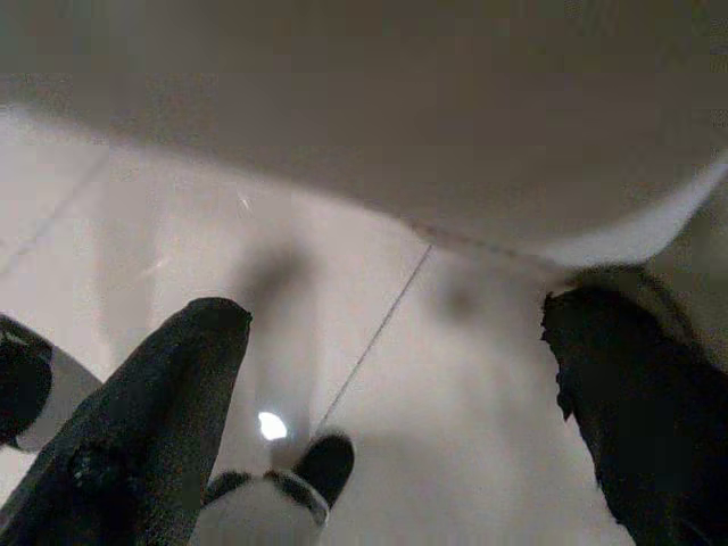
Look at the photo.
Q1. camera to point (423, 436) distance pls
Answer in cm.
A1. roughly 63.7 centimeters

Q2. Is point (387, 419) less than 160 centimeters out from the lens?
A2. yes

Q3. depth of point (96, 329)
Answer in cm.
A3. roughly 70.8 centimeters

Q4. I need to know which is nearer the camera, point (63, 441) or point (34, 233).
A4. point (63, 441)

Q5. As seen in the photo, which lies farther from the camera: point (69, 433) or point (59, 208)?
A5. point (59, 208)

